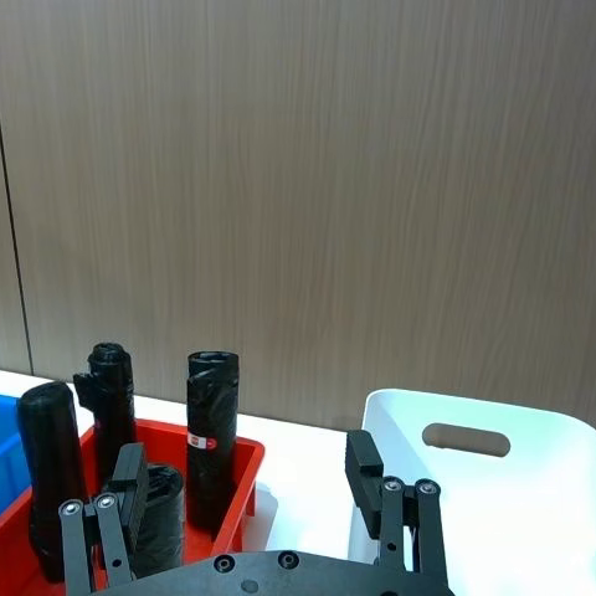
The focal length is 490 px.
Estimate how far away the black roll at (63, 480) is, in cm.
35.8
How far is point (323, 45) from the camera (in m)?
0.50
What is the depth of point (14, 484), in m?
0.47
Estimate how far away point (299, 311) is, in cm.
58.9
